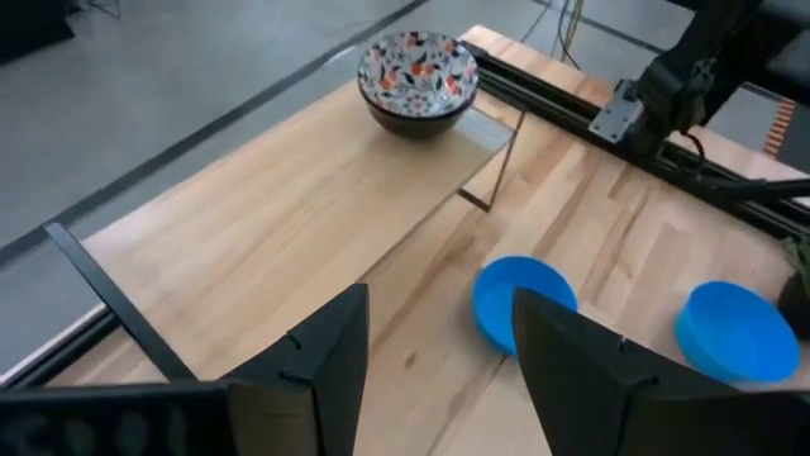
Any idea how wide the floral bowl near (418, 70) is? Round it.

0.12 metres

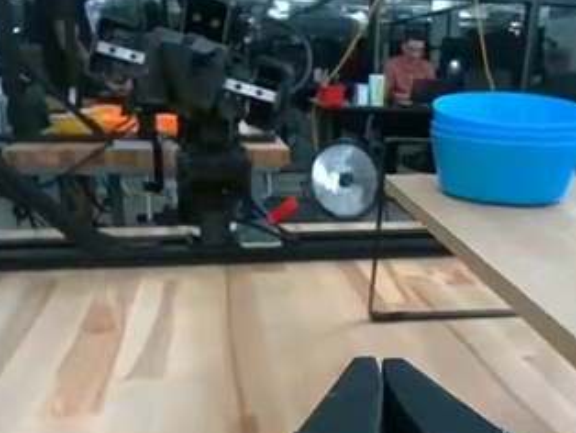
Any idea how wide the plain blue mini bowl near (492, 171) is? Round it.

0.04 metres

